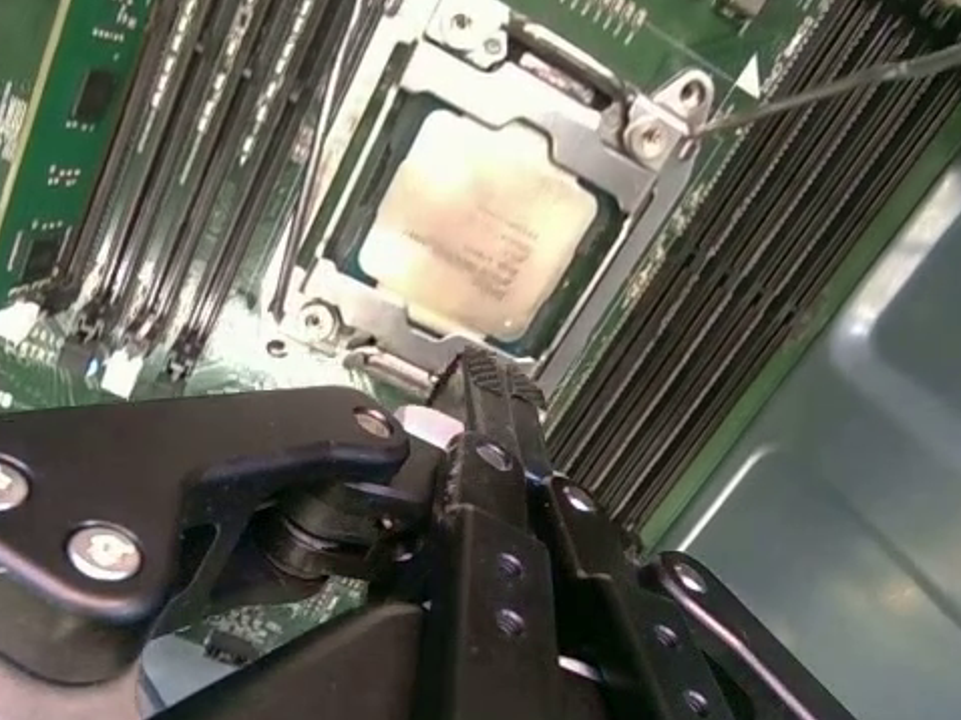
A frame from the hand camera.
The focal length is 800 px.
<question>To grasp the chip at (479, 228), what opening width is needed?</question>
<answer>0.04 m</answer>
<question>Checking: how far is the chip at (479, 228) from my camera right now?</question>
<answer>0.17 m</answer>
